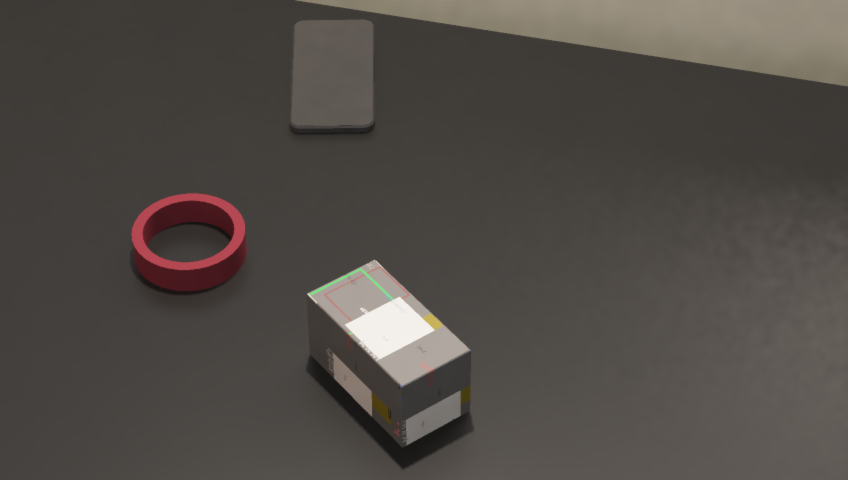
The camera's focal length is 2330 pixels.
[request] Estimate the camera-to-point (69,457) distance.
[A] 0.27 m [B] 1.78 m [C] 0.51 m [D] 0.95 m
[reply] [B]
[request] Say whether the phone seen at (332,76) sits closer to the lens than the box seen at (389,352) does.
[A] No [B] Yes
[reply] [A]
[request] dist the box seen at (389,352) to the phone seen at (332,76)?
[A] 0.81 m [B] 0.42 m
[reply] [B]
